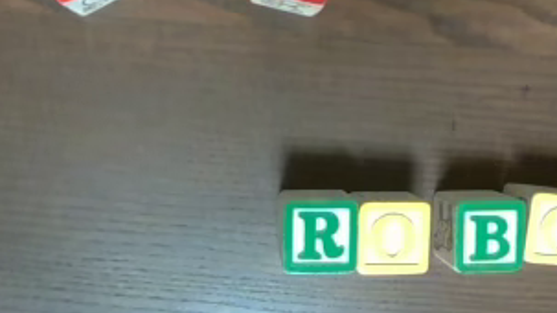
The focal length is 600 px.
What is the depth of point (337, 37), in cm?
26.3
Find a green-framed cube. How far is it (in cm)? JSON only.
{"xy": [318, 212], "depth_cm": 24.0}
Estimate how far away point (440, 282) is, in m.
0.281
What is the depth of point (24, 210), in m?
0.255
